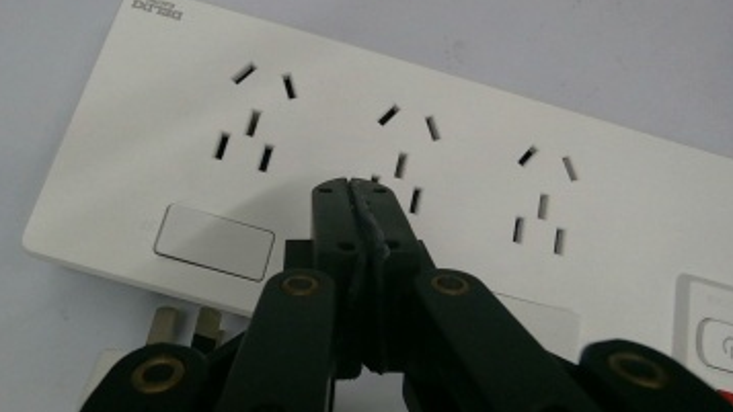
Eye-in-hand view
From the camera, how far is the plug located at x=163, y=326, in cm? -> 12.9 cm
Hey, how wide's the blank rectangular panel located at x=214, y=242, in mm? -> 14 mm
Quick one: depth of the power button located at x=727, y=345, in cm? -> 12.5 cm
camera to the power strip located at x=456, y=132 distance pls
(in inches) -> 5.3 in
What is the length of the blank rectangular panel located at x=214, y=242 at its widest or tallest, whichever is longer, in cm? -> 2.9 cm
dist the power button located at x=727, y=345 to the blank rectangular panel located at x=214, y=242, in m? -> 0.146 m
